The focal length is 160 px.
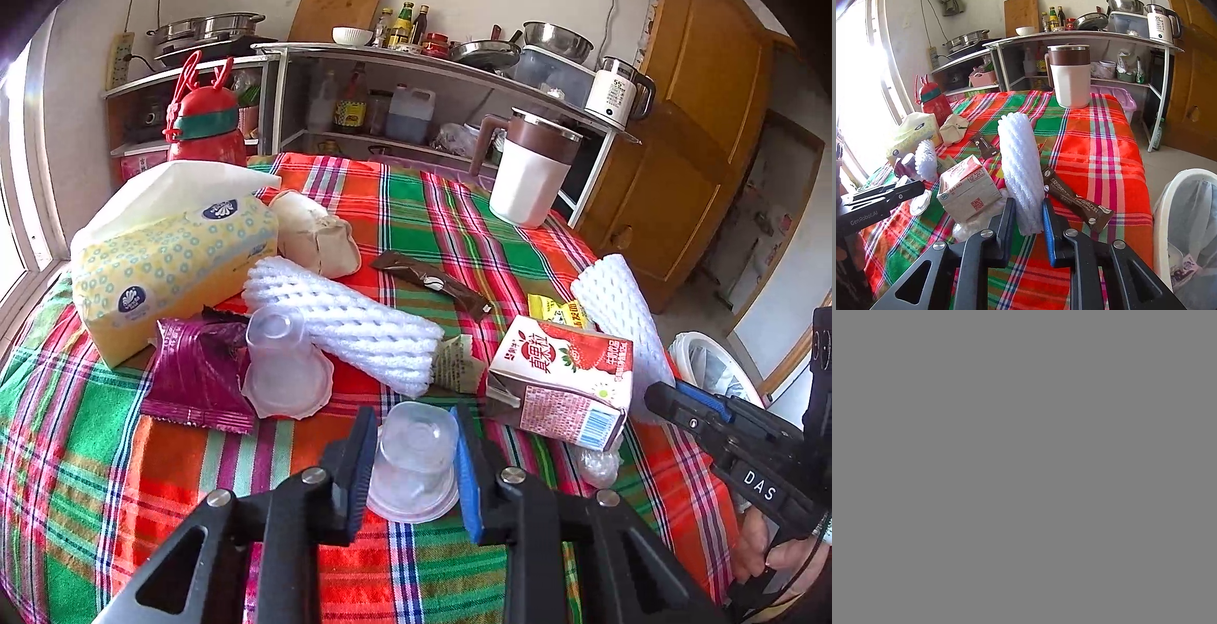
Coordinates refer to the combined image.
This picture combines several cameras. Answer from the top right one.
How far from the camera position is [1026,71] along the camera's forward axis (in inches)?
44.15

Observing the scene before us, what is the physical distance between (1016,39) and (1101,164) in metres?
0.927

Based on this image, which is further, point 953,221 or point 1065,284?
point 953,221

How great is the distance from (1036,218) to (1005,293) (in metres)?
0.073

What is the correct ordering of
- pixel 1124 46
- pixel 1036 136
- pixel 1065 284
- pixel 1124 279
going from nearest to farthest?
1. pixel 1124 279
2. pixel 1065 284
3. pixel 1036 136
4. pixel 1124 46

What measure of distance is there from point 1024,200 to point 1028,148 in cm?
4.4

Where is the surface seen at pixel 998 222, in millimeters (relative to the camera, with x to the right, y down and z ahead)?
(-17, 41, 89)

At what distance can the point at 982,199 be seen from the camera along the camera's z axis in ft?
0.430

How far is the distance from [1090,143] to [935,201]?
0.770 feet

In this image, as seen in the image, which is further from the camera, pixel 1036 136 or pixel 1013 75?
pixel 1013 75

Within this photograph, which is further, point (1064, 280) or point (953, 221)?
point (953, 221)

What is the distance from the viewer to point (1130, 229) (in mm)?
113

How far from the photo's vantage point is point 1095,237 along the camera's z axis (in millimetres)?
120

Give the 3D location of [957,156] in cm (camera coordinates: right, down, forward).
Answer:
(-11.7, 0.1, 25.2)

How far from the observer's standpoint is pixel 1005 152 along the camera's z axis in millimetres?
132

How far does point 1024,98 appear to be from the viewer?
1.288 ft

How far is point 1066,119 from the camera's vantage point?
0.275 m

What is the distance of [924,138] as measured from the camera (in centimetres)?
27.2

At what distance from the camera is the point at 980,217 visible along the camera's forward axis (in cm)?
13.0

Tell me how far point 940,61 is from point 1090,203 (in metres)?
1.581

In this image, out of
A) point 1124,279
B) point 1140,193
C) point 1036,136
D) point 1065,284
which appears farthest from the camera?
point 1036,136

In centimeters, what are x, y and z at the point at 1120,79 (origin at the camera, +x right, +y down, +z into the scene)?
(65.5, -54.0, 86.9)

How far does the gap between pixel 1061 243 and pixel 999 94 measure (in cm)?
43.5
